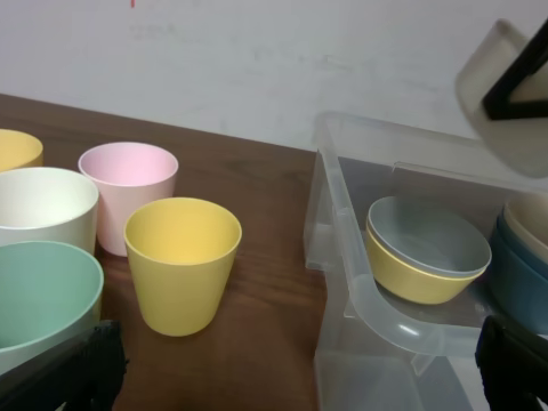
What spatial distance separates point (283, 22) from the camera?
517mm

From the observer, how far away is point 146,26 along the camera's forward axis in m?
0.53

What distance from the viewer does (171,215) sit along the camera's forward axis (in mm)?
288

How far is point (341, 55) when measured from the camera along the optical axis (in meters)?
0.54

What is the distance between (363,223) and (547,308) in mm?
190

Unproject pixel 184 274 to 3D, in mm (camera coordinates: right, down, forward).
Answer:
(-56, 43, 235)

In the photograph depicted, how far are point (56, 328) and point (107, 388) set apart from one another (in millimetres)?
190

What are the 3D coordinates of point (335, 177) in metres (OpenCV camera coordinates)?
(0.041, -0.019, 0.246)

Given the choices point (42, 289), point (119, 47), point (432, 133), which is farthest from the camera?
point (119, 47)

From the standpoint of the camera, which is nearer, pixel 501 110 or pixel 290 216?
pixel 501 110

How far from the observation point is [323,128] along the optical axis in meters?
0.32

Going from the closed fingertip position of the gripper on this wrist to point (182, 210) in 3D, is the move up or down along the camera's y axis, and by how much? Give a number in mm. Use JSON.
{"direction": "up", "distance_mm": 30}

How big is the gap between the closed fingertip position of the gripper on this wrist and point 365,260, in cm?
9.1

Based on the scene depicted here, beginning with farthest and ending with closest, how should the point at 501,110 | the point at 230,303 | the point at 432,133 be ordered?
1. the point at 432,133
2. the point at 230,303
3. the point at 501,110

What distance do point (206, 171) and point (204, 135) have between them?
0.382ft

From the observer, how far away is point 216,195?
1.500 feet

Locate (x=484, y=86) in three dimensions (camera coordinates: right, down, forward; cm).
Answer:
(13.2, -7.5, 22.4)

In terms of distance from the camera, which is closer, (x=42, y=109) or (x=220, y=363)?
(x=220, y=363)

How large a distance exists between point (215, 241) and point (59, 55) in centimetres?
45.3

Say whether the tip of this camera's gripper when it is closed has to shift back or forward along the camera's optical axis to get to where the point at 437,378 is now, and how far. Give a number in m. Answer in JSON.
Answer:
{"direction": "forward", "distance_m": 0.090}

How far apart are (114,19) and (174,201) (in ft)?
1.25

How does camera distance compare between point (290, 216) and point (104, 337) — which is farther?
point (290, 216)

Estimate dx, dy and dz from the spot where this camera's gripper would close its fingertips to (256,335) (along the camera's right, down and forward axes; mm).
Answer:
(-18, 69, 199)

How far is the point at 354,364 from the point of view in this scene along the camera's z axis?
8.05 inches

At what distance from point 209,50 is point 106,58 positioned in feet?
0.50

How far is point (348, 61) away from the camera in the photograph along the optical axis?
53.9cm

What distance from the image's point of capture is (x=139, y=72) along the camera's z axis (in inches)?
22.23
